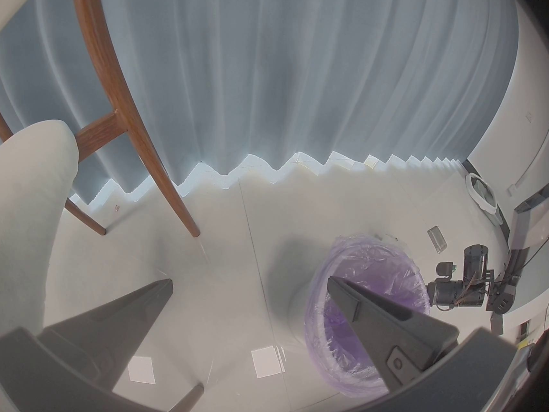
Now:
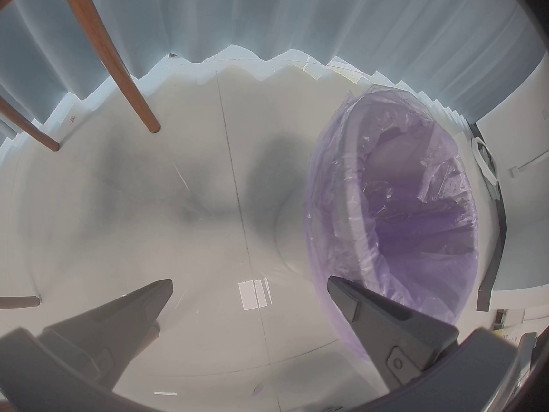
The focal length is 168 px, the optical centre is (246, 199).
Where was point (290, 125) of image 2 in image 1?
[298, 227]
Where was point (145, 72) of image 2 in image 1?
[182, 180]
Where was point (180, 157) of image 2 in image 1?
[217, 258]
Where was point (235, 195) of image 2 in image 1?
[260, 288]
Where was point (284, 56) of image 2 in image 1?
[291, 159]
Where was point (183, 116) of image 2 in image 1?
[216, 222]
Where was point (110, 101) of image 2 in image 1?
[152, 198]
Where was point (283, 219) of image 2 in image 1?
[296, 304]
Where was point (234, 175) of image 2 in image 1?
[258, 273]
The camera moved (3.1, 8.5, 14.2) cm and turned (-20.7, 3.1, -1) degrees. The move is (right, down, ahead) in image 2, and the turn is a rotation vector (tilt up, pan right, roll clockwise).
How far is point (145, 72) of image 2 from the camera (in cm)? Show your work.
Same point in image 1: (182, 180)
Lens distortion: too large to triangulate
Depth ≈ 35.6 cm
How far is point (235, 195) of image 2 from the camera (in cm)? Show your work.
Same point in image 1: (260, 288)
Lens distortion: too large to triangulate
Depth ≈ 32.6 cm
